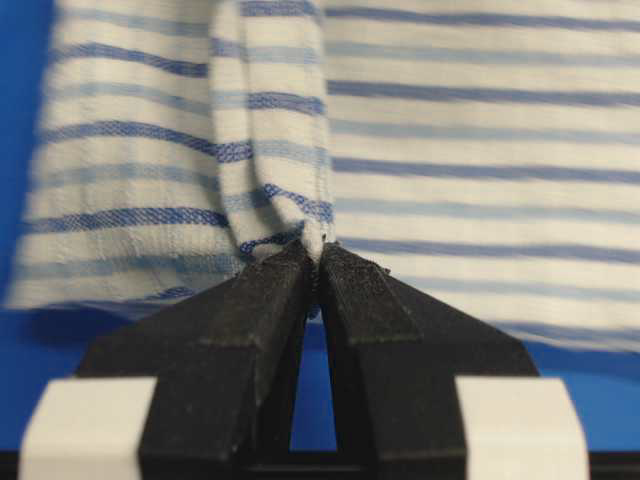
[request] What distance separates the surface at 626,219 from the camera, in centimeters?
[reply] Looks like 17.5 centimeters.
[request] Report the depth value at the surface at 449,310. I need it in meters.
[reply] The camera is 0.109 meters from the surface at 449,310.
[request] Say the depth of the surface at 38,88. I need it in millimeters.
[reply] Around 201 millimeters.
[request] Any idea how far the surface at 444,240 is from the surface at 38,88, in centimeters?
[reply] It comes to 13.5 centimeters.
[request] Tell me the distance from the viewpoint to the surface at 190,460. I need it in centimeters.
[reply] I'd estimate 7.0 centimeters.
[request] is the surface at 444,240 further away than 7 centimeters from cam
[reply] Yes
